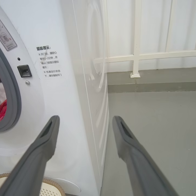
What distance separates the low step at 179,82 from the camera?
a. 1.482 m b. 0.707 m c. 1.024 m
c
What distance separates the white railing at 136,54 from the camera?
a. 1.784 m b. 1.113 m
b
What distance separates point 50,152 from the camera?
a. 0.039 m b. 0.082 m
b
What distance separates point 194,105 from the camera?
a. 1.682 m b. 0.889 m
b
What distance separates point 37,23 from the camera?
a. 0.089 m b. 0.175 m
b
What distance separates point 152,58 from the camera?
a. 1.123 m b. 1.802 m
a
